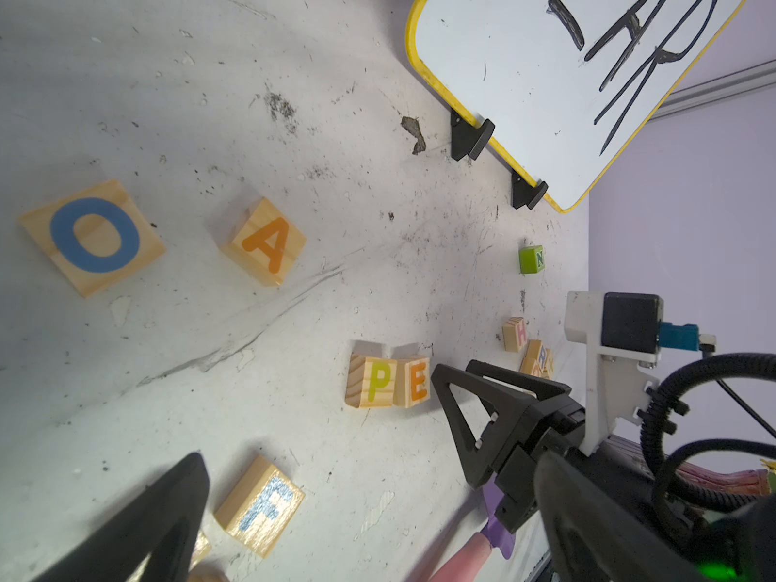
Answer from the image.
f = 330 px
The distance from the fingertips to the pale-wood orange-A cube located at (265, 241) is 4.3in.
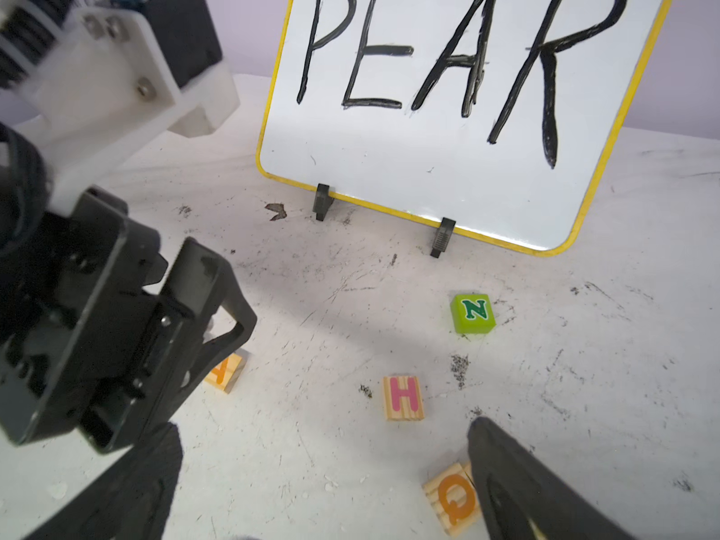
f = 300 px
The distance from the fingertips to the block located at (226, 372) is 7.6in.
